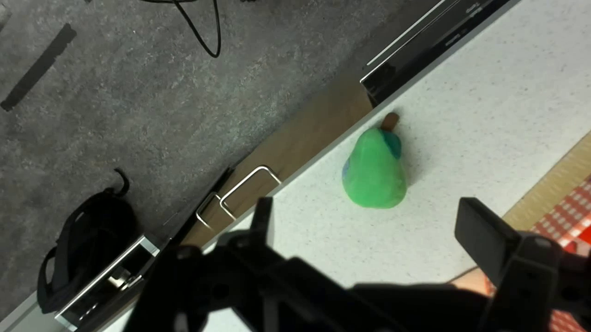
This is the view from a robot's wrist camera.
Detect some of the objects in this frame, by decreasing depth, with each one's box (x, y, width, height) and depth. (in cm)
1. black backpack: [37, 169, 102, 145], 135.0 cm
2. red checkered cloth: [486, 176, 105, 156], 26.6 cm

